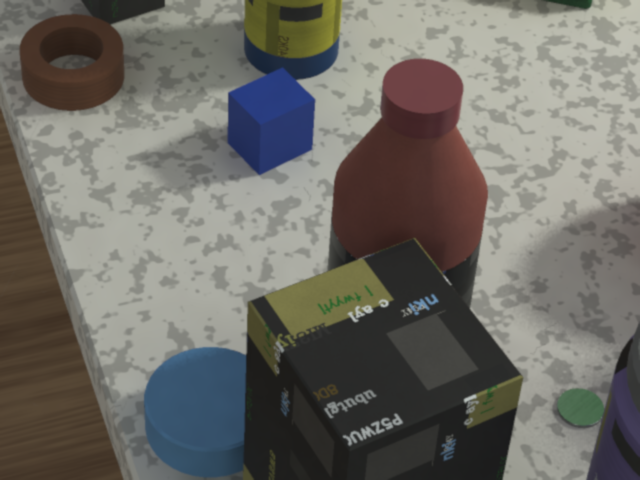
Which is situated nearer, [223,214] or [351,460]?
[351,460]

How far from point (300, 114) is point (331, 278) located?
21.9 centimetres

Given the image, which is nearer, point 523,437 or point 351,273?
point 351,273

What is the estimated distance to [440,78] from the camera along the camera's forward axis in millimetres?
681

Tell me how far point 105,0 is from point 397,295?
1.121 ft

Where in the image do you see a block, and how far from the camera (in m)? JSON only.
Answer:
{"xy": [270, 121], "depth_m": 0.871}

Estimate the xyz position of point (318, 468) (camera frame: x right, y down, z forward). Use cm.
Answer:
(-0.1, 8.2, 66.0)

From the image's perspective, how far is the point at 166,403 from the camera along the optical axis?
30.33 inches

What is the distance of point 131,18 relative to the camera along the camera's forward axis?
96.8 centimetres

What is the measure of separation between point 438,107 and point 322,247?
0.204m

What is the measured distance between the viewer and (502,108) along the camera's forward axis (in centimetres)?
93.3

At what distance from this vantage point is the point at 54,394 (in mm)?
1765

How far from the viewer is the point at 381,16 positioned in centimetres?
97.8

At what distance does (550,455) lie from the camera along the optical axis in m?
0.787

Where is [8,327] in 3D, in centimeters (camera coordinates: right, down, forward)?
(-30.8, 8.7, 181.9)

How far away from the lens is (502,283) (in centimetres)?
85.2

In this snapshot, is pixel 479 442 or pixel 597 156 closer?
pixel 479 442

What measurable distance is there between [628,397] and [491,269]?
220 millimetres
